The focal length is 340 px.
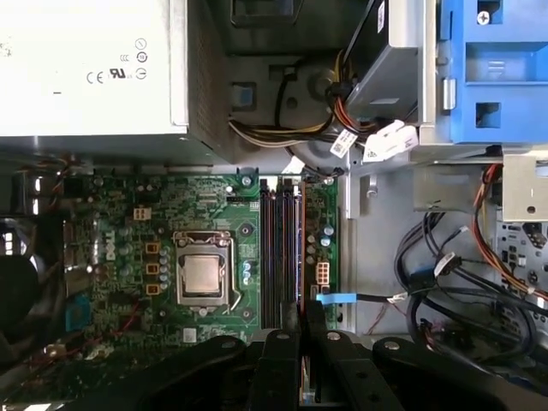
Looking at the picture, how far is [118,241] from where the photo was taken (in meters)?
0.30

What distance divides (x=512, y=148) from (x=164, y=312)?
28.4cm

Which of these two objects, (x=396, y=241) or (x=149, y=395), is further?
(x=396, y=241)

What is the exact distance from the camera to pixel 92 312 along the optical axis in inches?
12.05

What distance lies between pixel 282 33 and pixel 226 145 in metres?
0.10

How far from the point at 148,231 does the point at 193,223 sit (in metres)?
0.04

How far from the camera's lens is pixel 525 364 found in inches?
9.84

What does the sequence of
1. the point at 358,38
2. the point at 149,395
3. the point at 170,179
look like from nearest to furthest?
the point at 149,395 < the point at 358,38 < the point at 170,179

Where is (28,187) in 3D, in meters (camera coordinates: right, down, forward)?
(-0.182, -0.016, 0.248)

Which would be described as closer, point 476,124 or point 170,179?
point 476,124

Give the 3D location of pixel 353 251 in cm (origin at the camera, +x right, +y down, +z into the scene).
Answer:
(7.3, 3.9, 31.6)

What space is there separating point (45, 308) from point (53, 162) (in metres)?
0.10

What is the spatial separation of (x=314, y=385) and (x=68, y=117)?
15.7 cm

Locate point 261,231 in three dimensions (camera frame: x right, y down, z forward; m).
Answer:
(-0.011, 0.019, 0.294)

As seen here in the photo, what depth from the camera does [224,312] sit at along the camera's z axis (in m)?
0.30

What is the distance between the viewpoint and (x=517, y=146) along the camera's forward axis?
149 mm

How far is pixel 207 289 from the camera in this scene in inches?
11.76

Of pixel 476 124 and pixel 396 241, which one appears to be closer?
pixel 476 124

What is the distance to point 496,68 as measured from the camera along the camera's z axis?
146 millimetres

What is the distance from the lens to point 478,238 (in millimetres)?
265

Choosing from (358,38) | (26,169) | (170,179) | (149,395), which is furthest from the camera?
(170,179)

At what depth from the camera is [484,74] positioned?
146 millimetres

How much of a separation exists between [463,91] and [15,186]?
0.926 ft
